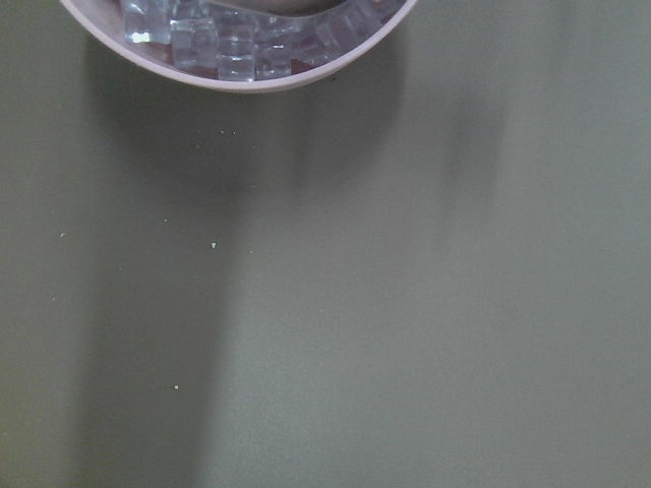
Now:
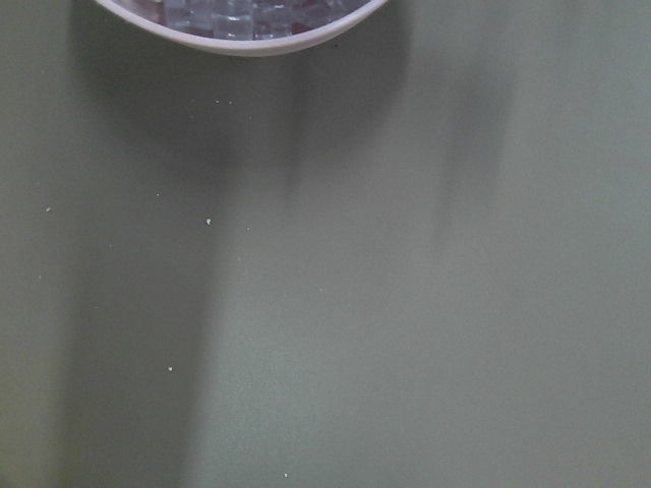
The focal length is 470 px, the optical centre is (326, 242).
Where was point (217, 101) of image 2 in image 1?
[222, 131]
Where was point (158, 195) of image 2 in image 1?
[166, 221]
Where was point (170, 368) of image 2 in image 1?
[177, 387]
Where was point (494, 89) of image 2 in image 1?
[487, 117]
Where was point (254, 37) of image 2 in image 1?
[256, 74]
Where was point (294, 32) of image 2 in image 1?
[293, 69]
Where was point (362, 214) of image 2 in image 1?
[361, 237]
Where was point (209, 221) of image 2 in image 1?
[214, 244]
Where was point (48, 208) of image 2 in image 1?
[62, 234]
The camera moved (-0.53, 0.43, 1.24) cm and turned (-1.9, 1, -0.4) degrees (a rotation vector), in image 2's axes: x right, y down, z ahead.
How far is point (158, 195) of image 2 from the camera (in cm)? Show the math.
In image 1: (166, 221)
Lens distortion: small
With the camera's turn undone = (166, 221) rotated by (1.9, -1, 0.4) degrees = (157, 204)
Parallax in y = 204 − 195 = 9 px, too small to triangulate
Depth by eye ≈ 29.4 cm
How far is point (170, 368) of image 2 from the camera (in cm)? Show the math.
In image 1: (177, 387)
Lens distortion: small
With the camera's turn undone = (177, 387) rotated by (1.9, -1, 0.4) degrees = (168, 370)
Parallax in x = 168 − 170 = -2 px, too small to triangulate
Depth by eye ≈ 30.6 cm
